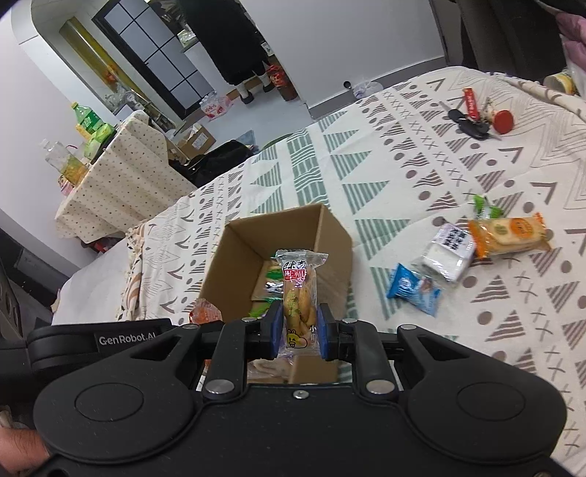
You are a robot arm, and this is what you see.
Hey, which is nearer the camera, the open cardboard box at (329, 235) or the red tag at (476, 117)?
open cardboard box
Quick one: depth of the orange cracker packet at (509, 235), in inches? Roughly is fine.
9
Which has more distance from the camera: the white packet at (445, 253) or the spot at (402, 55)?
spot at (402, 55)
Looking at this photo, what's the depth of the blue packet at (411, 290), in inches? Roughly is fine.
10
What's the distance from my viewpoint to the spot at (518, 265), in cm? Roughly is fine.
23
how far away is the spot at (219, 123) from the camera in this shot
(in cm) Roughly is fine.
218
